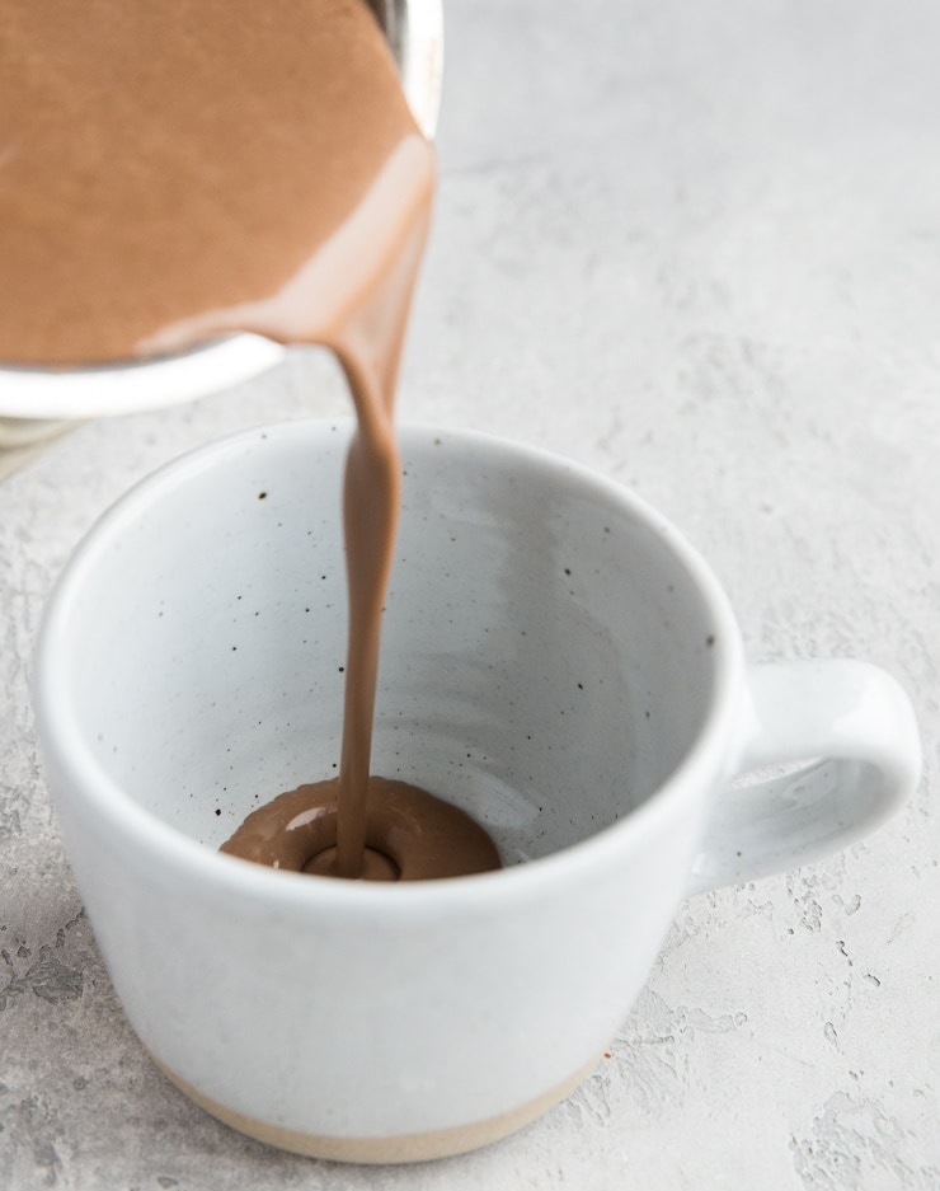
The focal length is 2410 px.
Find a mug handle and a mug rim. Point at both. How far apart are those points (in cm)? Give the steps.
Mug handle: pixel (828, 772), depth: about 33.4 cm
Mug rim: pixel (367, 895), depth: about 29.0 cm
Difference in the image plane: about 6.3 cm
Depth difference = 33.4 - 29.0 = 4.4 cm
Distance = sqrt(difference in the image plane^2 + depth difference^2) = sqrt(6.3^2 + 4.4^2) = 7.7 cm
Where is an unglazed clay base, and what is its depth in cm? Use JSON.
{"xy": [382, 1144], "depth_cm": 32.7}
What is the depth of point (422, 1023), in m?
0.304
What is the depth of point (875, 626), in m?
0.446
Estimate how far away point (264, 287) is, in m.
0.324
